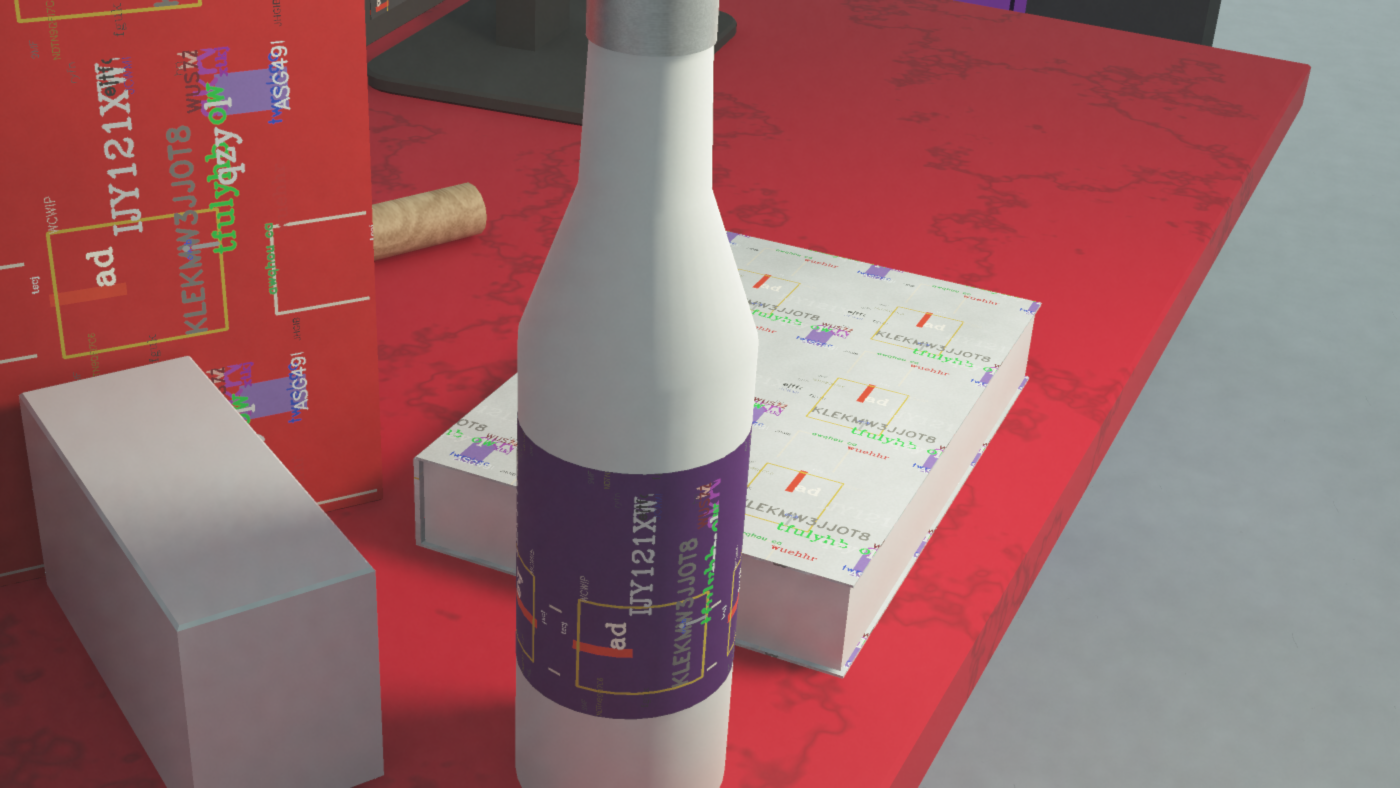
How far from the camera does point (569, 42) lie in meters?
1.06

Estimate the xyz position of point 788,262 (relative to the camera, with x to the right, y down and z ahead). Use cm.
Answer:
(3.7, -5.5, 72.9)

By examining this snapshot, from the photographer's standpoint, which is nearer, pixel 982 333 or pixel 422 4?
pixel 982 333

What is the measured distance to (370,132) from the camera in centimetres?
93.3

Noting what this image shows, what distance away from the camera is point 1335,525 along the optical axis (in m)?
2.01

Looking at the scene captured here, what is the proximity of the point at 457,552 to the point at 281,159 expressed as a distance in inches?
5.63

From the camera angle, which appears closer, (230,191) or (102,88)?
(102,88)

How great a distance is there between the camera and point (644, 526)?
0.43m

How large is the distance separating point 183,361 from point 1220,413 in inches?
74.02

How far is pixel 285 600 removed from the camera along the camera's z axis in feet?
1.46

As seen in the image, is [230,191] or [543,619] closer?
[543,619]

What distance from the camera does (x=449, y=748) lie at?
503 mm

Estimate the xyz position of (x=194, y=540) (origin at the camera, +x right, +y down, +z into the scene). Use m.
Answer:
(-0.134, 0.039, 0.463)

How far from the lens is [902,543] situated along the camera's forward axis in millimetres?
582

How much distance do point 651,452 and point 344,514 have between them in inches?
8.71

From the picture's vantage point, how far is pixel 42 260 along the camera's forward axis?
518 millimetres

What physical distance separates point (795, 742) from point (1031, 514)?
0.16 metres

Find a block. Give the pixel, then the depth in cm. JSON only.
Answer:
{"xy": [205, 583], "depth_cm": 44.7}
